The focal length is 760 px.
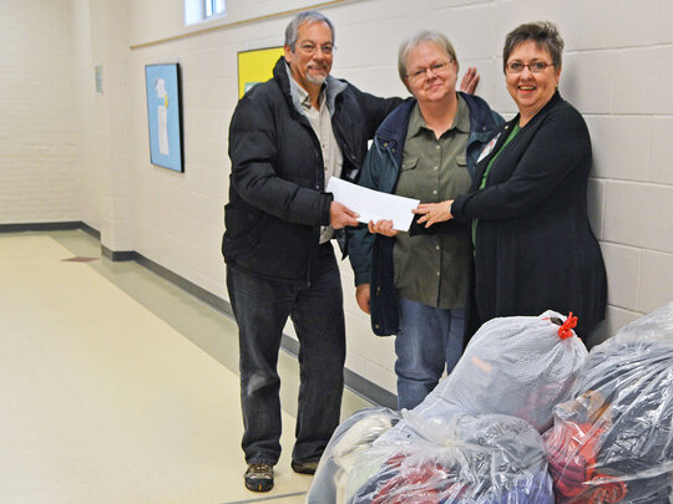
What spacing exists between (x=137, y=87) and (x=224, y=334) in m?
3.16

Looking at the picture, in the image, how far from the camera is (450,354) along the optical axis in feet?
8.36

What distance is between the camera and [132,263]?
7.46 meters

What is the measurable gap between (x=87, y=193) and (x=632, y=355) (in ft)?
27.1

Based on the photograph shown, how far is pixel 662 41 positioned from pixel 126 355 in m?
3.54

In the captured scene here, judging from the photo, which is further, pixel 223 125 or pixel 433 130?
pixel 223 125

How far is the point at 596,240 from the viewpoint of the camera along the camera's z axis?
2.31 m

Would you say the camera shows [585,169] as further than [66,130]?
No

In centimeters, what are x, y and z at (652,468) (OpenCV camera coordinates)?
(70, 48, 165)

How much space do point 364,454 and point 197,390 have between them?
2.41m

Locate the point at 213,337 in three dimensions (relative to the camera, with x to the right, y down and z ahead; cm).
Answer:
(-79, 56, 495)

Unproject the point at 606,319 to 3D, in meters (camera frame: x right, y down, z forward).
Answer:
(0.85, 0.21, 2.34)

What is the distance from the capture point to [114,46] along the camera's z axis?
7246 mm

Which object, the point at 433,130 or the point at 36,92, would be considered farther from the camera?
the point at 36,92

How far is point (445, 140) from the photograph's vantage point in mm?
2441

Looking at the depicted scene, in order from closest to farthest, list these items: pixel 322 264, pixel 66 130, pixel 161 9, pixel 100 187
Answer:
pixel 322 264, pixel 161 9, pixel 100 187, pixel 66 130

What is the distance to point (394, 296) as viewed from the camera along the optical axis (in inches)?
103

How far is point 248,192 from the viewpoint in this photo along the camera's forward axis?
2.59m

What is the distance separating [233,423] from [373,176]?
5.19 ft

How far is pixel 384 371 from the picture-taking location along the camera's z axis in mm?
3713

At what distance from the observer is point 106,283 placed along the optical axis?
6558 mm

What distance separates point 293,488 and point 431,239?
46.0 inches

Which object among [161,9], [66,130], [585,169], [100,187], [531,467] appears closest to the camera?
[531,467]
